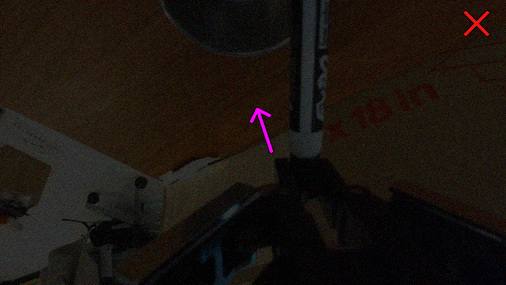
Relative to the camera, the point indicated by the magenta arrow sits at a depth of 35 centimeters.
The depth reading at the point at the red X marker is 27 centimeters.
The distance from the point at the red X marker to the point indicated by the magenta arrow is 22 centimeters.
